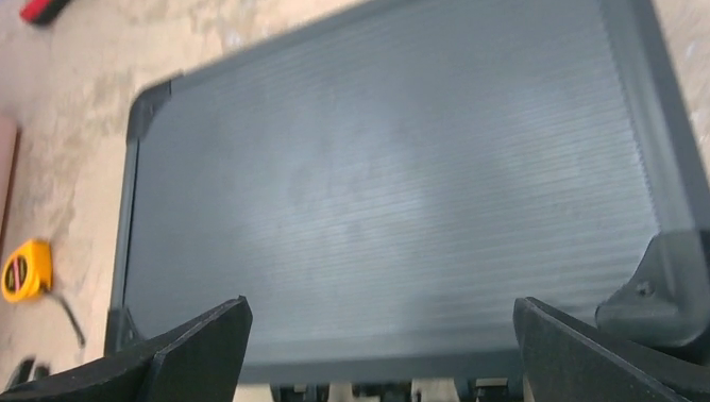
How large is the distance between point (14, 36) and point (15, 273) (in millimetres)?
372

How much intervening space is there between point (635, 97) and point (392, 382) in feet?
0.522

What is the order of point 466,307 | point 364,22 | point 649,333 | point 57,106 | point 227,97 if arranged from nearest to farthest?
point 649,333 → point 466,307 → point 364,22 → point 227,97 → point 57,106

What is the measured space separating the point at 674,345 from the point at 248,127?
23.6 centimetres

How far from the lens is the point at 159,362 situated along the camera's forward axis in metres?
0.091

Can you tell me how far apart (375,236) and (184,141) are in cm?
15.5

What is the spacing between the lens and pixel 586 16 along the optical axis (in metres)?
0.193

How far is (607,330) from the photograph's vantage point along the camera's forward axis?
166mm

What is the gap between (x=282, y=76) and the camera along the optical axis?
275 millimetres

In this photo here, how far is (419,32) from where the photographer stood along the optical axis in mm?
235

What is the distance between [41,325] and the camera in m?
0.506

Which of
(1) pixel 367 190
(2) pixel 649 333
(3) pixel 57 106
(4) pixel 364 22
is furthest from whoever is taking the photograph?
(3) pixel 57 106

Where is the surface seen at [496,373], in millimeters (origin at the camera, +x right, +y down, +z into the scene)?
(58, 70, 185)

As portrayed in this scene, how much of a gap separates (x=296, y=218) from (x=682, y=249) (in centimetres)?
17.5

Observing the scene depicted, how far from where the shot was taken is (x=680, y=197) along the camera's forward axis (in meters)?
0.162

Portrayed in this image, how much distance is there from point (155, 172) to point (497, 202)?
226mm

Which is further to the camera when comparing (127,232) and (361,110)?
(127,232)

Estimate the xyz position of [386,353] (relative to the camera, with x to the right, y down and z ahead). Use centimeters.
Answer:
(1.4, 6.9, 20.8)

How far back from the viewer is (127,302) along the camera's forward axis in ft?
0.980

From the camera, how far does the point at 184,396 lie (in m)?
0.101

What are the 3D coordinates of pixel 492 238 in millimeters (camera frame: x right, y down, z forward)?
(59, 16, 195)

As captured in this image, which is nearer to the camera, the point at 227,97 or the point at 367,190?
the point at 367,190

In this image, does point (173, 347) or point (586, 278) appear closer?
point (173, 347)
